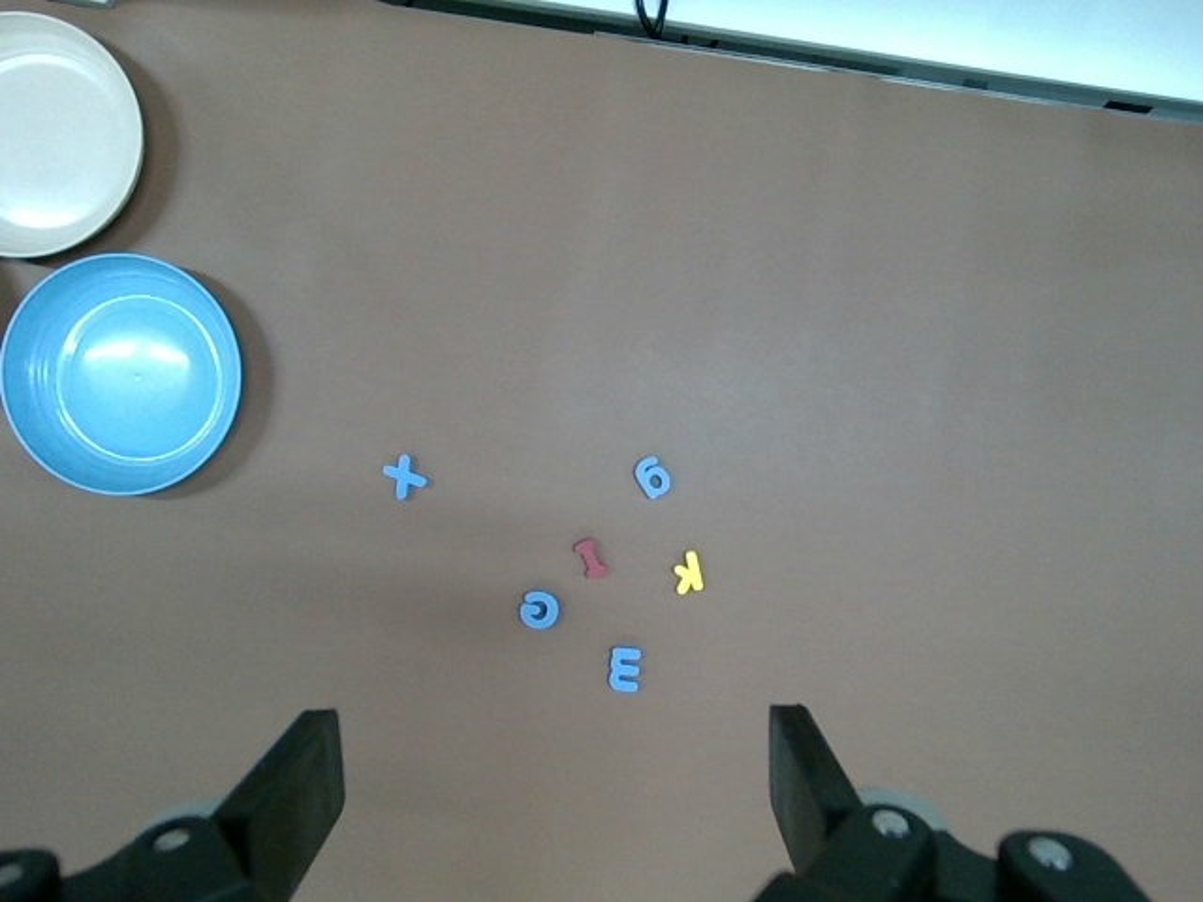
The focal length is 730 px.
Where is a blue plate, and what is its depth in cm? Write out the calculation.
Pixel: (119, 356)
Edge pixels: (120, 254), (120, 495)
Size in pixels = 495 - 254 = 241 px
Physical size: about 19.7 cm
Depth = focal length * physical size / size in pixels = 730 * 19.7 / 241 = 59.7 cm
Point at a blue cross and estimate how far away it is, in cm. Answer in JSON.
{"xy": [403, 470], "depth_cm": 61.0}
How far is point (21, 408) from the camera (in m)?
0.59
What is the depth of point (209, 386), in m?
0.61
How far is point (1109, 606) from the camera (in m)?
0.61
